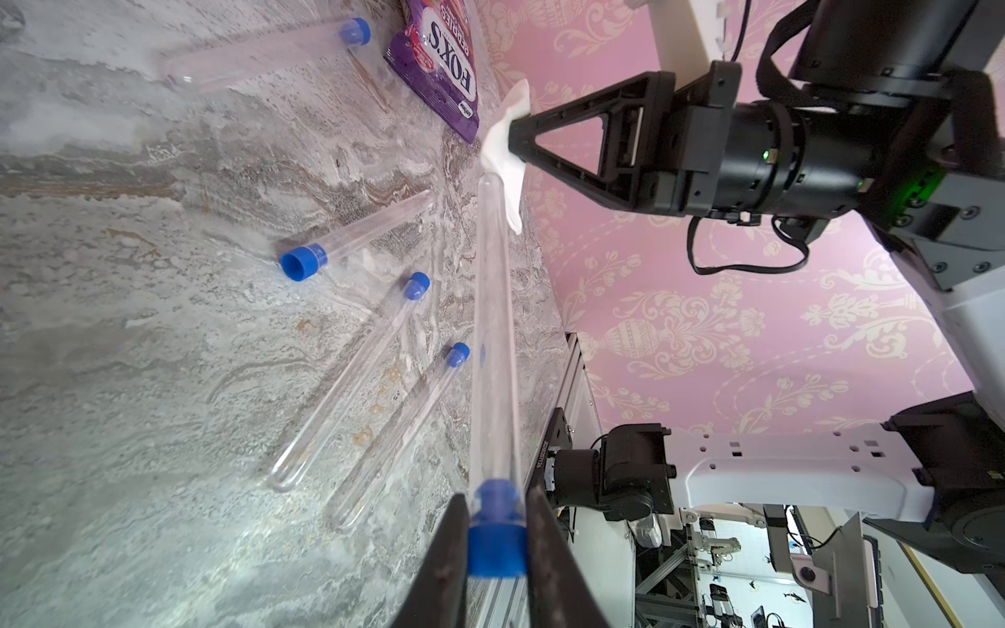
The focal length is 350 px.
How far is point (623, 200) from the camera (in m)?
0.201
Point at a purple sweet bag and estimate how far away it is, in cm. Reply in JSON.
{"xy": [427, 55], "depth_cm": 31.5}
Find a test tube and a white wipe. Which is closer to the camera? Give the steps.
Test tube: pixel (301, 452), depth ≈ 18.1 cm
White wipe: pixel (497, 160), depth ≈ 20.9 cm
Depths: 18.1 < 20.9
Closer: test tube
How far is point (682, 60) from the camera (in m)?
0.193
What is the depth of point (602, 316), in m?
0.701
